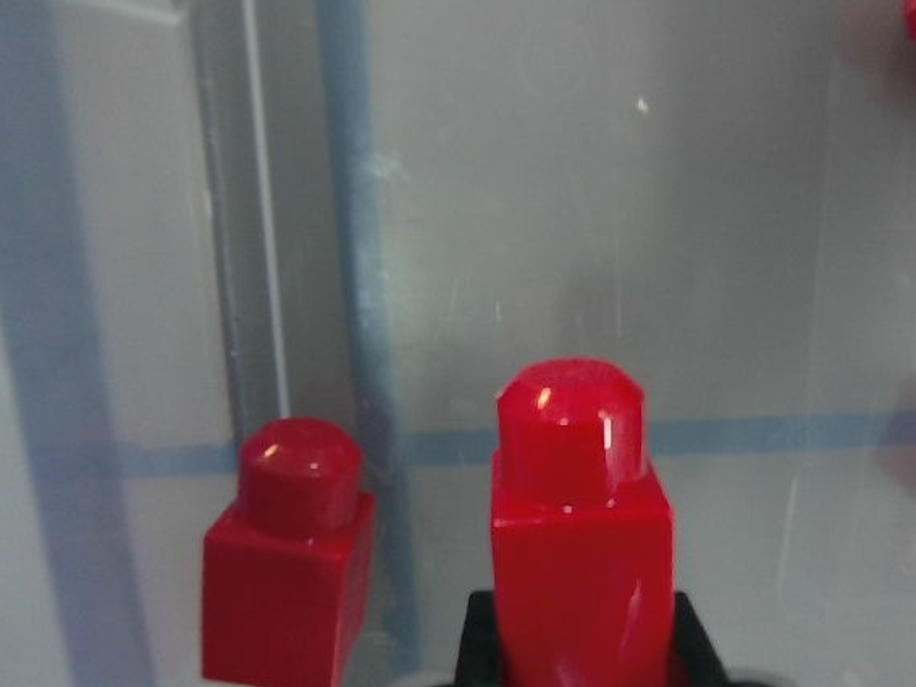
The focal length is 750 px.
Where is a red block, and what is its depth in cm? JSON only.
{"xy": [286, 555], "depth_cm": 15.7}
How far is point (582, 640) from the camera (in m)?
0.14
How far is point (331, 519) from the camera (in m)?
0.16
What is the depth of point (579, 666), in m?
0.14
